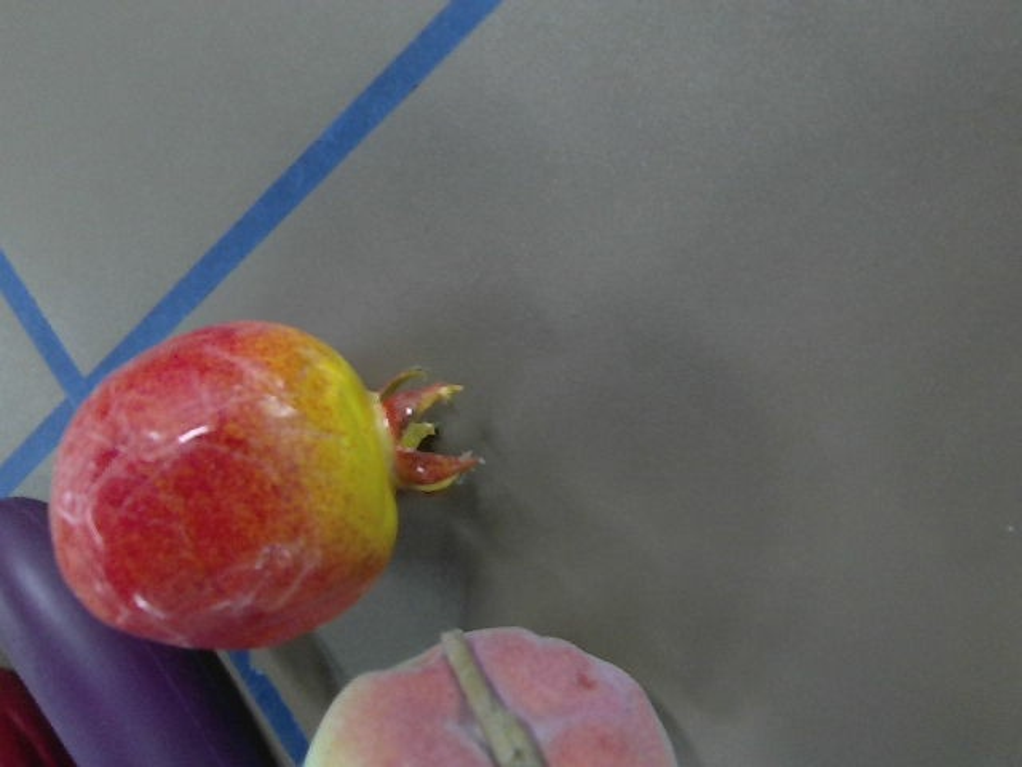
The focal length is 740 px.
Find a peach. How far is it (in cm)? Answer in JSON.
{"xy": [527, 710], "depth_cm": 15.3}
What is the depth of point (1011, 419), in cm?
16.0
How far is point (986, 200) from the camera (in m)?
0.16
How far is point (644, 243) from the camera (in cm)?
18.1
